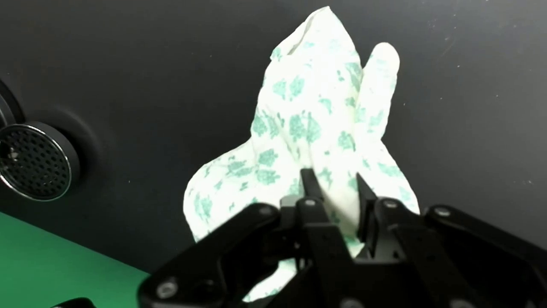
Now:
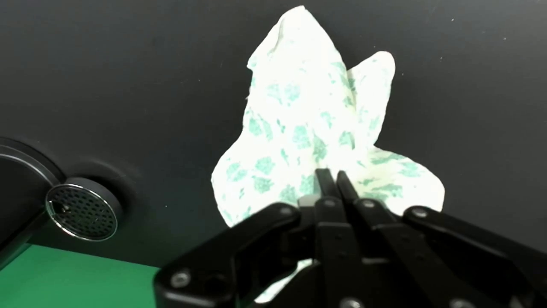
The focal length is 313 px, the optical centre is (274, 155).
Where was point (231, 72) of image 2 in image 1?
[247, 56]
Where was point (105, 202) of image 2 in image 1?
[65, 157]
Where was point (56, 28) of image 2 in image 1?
out of view
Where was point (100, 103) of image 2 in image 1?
[97, 49]
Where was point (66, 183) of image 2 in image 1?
[26, 124]
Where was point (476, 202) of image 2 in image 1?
hidden
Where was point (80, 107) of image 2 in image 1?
[73, 48]
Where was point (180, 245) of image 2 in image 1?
[130, 230]
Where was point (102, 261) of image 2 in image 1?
[31, 230]
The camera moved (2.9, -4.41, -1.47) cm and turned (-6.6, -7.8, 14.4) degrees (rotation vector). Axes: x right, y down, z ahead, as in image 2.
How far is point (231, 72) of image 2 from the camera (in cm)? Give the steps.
In image 1: (247, 56)
Lens distortion: small
Without the rotation = (247, 56) rotated by (6.6, 7.8, -14.4) degrees = (260, 21)
Shift in y = 21 − 72 = -51 px
Pixels from centre = 21 − 155 = -134 px
Depth = (focal length × move down − pixels from centre × move ahead) ÷ shift = (313 × (-4.41) − (-134) × (-1.47)) ÷ (-51) = (-1380.33 − 196.98) ÷ (-51) = -1577.31 ÷ (-51) = 30.9 cm
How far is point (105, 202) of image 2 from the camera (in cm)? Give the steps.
In image 1: (65, 157)
Lens distortion: small
Without the rotation = (65, 157) rotated by (6.6, 7.8, -14.4) degrees = (124, 165)
Shift in y = 165 − 202 = -37 px
Pixels from centre = 165 − 155 = 10 px
Depth = (focal length × move down − pixels from centre × move ahead) ÷ shift = (313 × (-4.41) − 10 × (-1.47)) ÷ (-37) = (-1380.33 − (-14.7)) ÷ (-37) = -1365.63 ÷ (-37) = 36.9 cm
